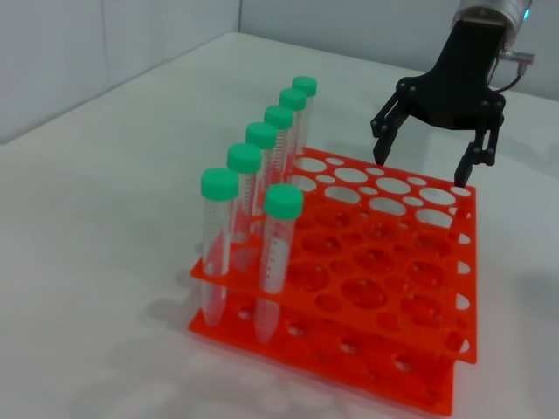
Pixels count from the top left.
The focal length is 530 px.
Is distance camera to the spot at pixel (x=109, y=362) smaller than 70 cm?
Yes

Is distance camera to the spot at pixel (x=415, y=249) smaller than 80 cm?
Yes

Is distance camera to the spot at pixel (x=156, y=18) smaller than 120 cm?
Yes

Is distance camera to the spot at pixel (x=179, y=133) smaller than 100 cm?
Yes

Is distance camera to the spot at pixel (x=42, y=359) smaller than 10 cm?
No

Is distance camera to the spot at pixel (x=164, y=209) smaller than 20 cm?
No

